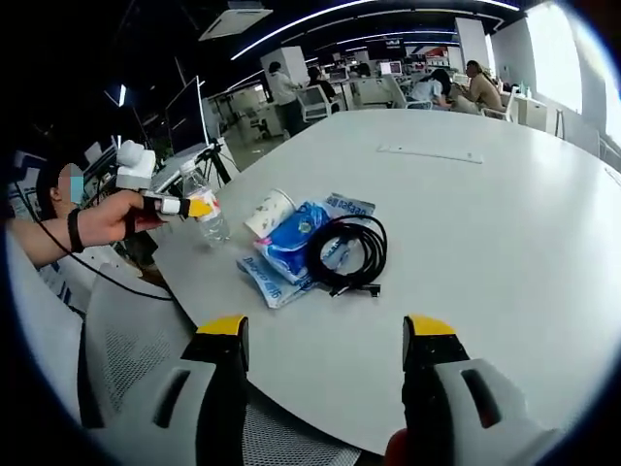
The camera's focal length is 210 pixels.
Query: Of the left or right border of the picture, which does the bottle at (212, 223) sit away from?
A) right
B) left
Result: A
Query: To get the bottle at (212, 223) centred in the shot as soon as possible, should the camera turn right or left?
A) right
B) left
Result: B
